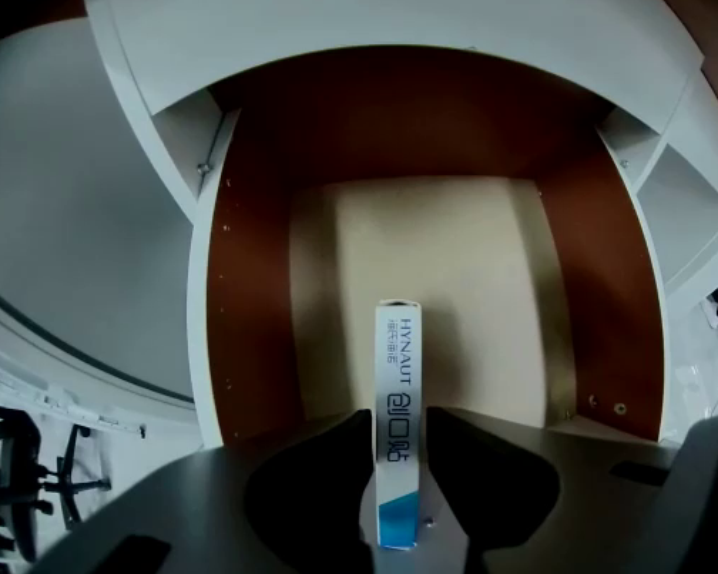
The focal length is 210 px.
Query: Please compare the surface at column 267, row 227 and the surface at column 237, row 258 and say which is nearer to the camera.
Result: surface at column 237, row 258
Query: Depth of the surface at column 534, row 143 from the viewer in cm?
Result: 14.5
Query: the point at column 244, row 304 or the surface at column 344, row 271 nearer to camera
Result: point at column 244, row 304
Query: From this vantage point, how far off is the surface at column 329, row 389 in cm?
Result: 18.0
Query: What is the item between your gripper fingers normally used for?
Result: Covering small cuts and wounds
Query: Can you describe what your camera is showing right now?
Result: A dark two-fingered gripper holds a slim white and blue box with HYNAUT printed on it, in front of an empty white-edged compartment with reddish-brown sides and a beige panel at the far end.
